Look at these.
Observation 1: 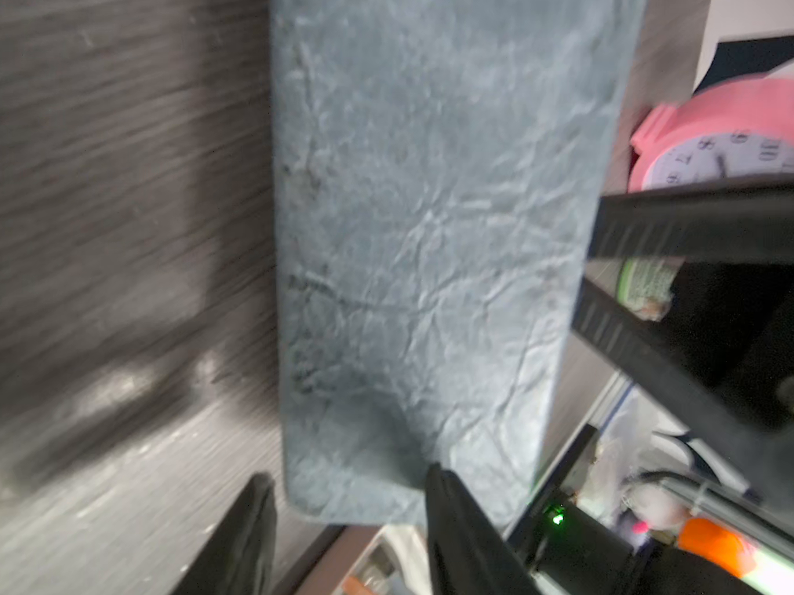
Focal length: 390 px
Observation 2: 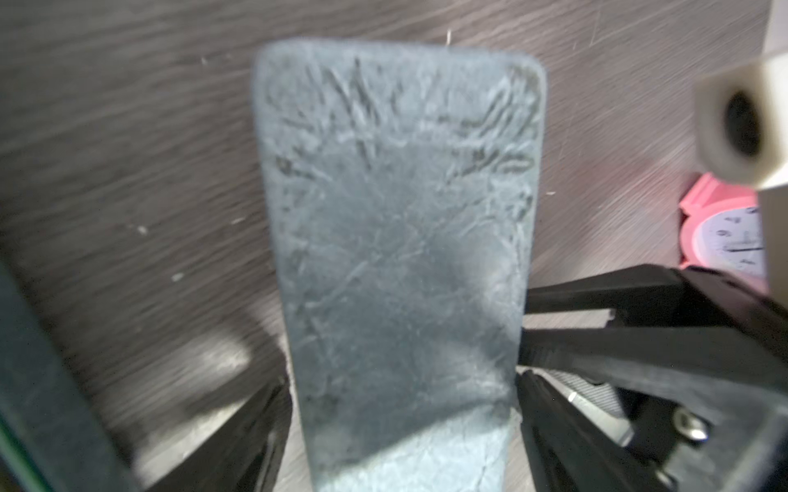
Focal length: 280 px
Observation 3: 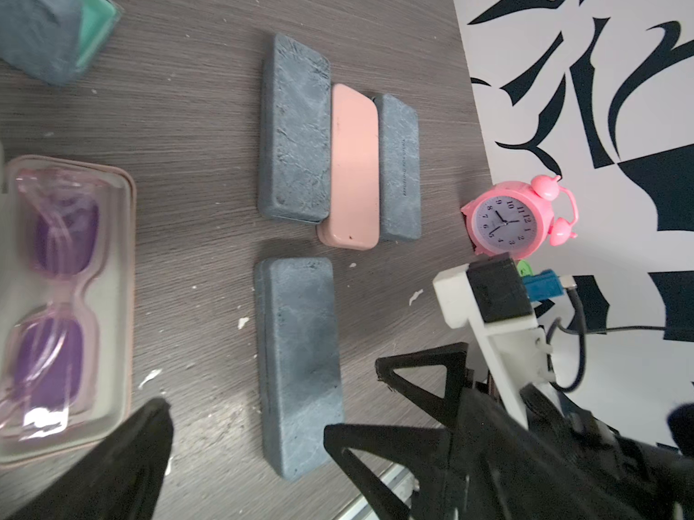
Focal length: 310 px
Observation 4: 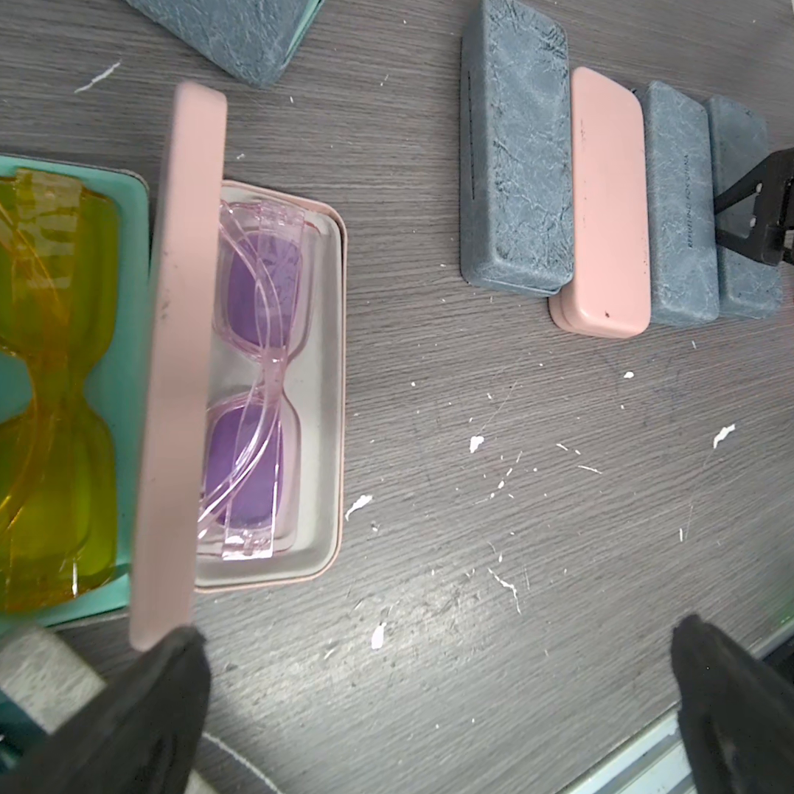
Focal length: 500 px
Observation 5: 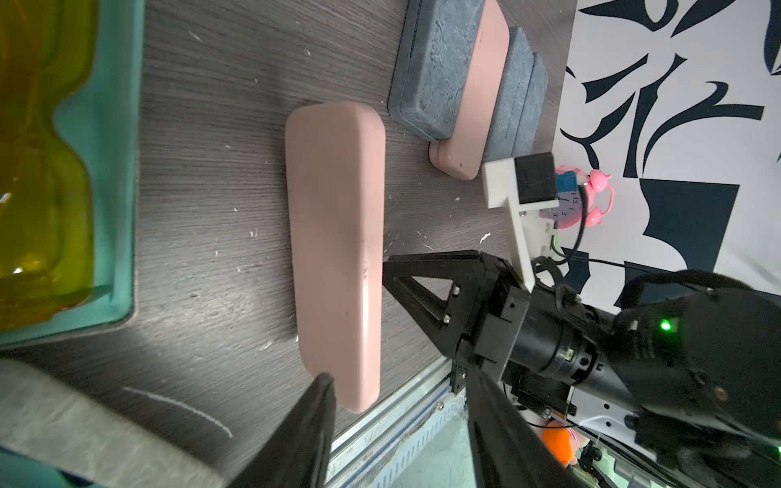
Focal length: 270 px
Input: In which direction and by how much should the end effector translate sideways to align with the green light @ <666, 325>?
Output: Approximately 128 millimetres right.
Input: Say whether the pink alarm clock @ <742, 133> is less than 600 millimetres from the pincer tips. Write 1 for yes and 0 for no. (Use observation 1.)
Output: 1
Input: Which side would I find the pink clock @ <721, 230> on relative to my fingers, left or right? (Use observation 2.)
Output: Going by the photo, right.
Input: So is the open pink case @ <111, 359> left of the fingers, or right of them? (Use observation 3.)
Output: For the open pink case @ <111, 359>, it's left.
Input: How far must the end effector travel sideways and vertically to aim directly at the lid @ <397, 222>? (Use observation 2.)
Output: 1 millimetre left and 62 millimetres up.
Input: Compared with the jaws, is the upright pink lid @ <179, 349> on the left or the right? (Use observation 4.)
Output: The answer is left.
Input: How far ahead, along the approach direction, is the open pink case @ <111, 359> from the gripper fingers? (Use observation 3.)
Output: 89 millimetres.
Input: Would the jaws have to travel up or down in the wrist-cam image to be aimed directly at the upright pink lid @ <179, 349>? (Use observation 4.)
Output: It's up.
